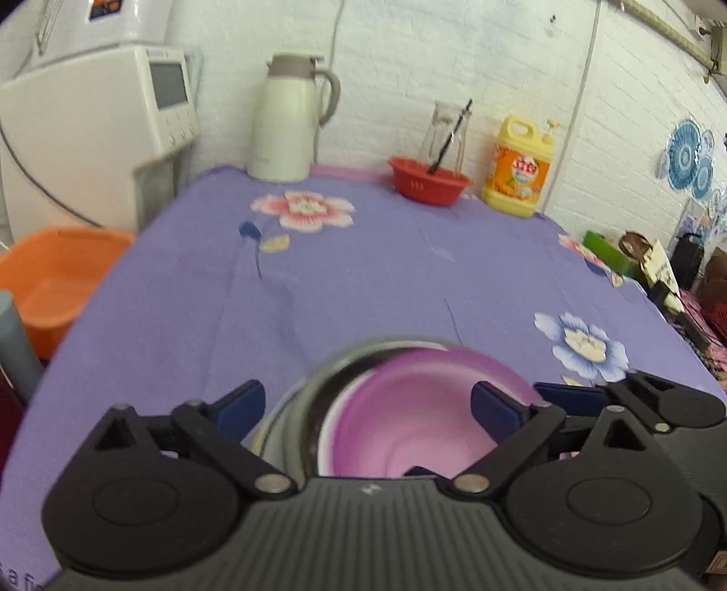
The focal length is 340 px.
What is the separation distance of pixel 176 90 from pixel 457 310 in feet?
2.11

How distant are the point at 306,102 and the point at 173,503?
0.65m

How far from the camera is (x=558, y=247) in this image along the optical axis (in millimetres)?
632

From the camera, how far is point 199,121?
1.997 feet

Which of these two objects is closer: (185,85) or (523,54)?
(185,85)

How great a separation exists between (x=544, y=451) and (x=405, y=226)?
0.47m

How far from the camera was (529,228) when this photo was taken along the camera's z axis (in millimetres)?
695

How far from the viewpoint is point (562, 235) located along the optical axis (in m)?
0.73

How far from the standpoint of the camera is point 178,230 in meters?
0.38

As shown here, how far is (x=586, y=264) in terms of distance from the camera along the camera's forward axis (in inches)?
22.58

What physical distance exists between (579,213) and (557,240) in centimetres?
37.0

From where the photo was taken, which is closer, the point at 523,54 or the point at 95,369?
the point at 95,369

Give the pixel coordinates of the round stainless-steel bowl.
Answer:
(318, 378)

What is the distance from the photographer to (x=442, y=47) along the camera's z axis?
1.975 ft

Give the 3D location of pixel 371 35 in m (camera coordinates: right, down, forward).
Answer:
(-0.006, -0.581, 0.570)

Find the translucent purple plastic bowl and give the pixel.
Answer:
(409, 423)

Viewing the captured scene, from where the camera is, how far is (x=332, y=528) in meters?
0.05

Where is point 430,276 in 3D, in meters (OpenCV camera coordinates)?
(0.067, -0.031, 0.402)

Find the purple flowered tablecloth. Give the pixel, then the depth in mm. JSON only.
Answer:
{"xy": [364, 273], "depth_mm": 372}
